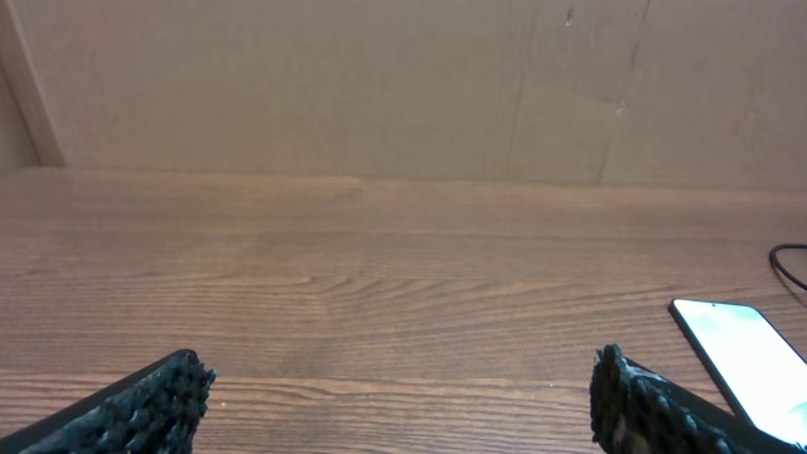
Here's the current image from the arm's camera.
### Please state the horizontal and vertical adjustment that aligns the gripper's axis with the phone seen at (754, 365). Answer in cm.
The alignment correction needed for the phone seen at (754, 365) in the tool frame is 27.2 centimeters right and 16.2 centimeters down.

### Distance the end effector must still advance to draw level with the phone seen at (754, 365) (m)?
I'd say 0.165 meters.

